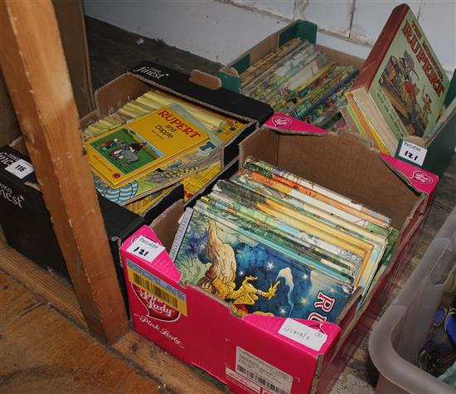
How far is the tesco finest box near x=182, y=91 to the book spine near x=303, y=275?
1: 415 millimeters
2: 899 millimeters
1

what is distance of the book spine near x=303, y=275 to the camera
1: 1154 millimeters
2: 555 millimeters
1

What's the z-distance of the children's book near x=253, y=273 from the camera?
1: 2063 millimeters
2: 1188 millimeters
2

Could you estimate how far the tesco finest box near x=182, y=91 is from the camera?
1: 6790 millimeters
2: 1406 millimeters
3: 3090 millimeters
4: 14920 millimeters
2

